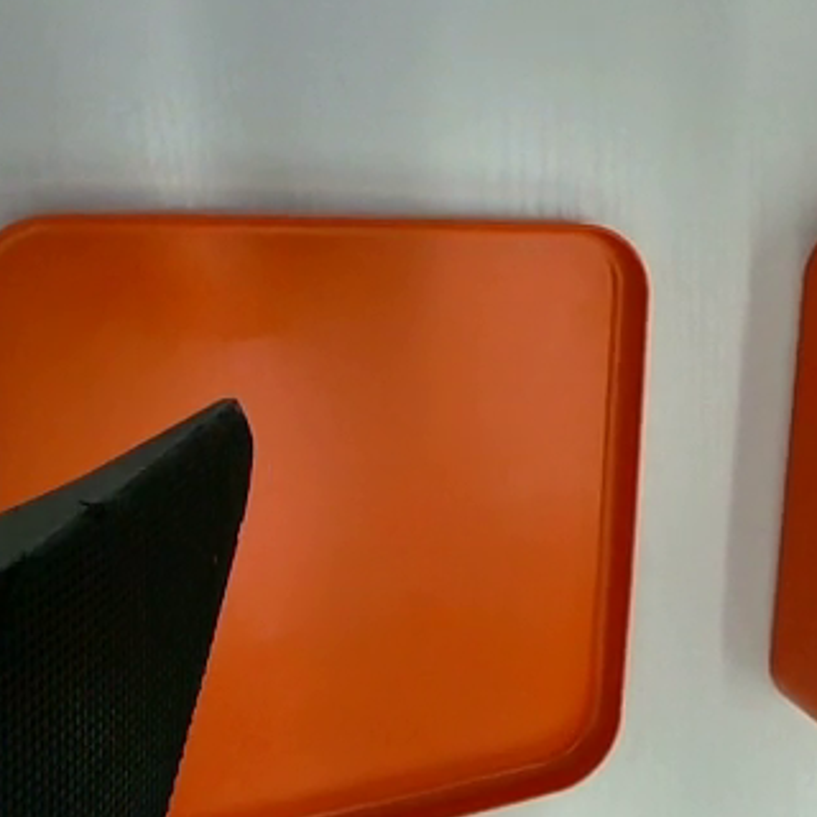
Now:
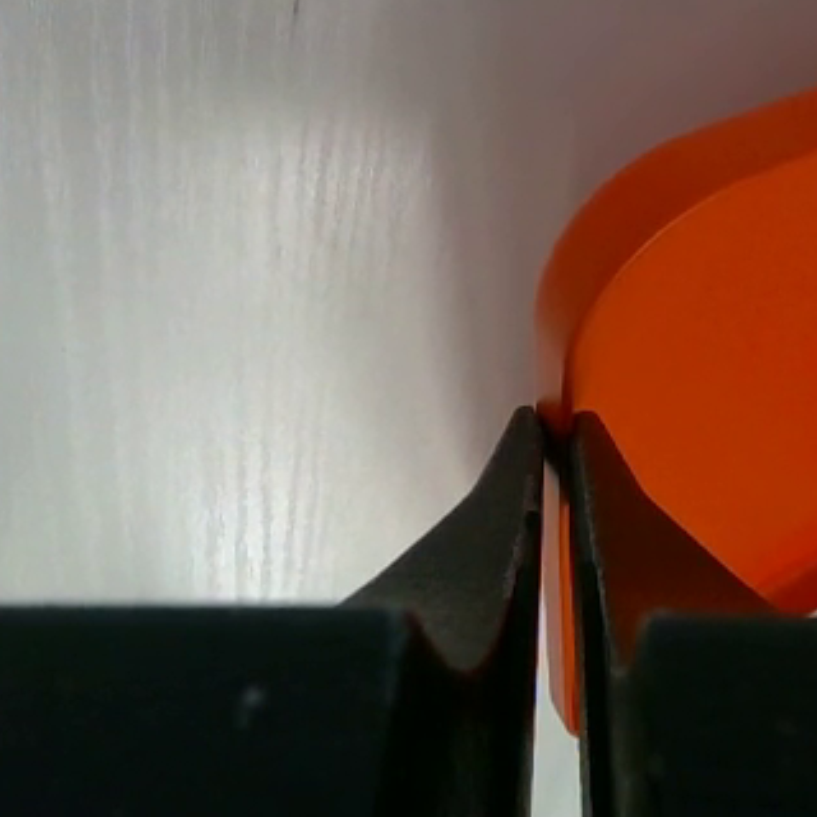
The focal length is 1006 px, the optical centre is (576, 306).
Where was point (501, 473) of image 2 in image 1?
on the gripper
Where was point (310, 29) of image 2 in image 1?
out of view
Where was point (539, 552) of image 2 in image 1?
on the gripper
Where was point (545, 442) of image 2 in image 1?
on the gripper
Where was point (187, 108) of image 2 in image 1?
out of view
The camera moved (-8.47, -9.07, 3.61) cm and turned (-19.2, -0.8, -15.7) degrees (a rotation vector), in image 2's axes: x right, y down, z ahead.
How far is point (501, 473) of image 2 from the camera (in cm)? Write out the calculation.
Same point in image 1: it moves with the camera, so can't triangulate
Estimated depth ~ 11.4 cm
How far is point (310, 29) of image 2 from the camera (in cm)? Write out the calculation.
Same point in image 1: out of view, so can't triangulate
Estimated depth ~ 16.9 cm
